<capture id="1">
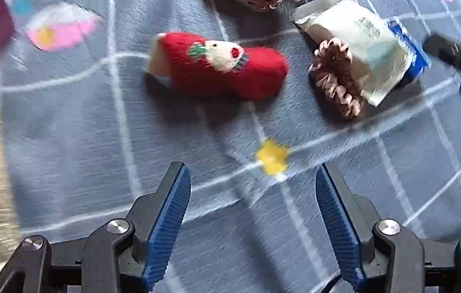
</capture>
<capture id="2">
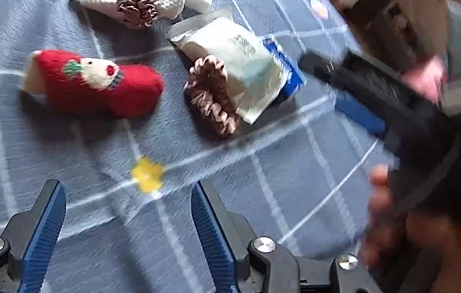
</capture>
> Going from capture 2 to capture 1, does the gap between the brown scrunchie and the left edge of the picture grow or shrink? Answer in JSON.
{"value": "grow"}
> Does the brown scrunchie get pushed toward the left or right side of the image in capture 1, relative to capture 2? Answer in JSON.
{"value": "right"}
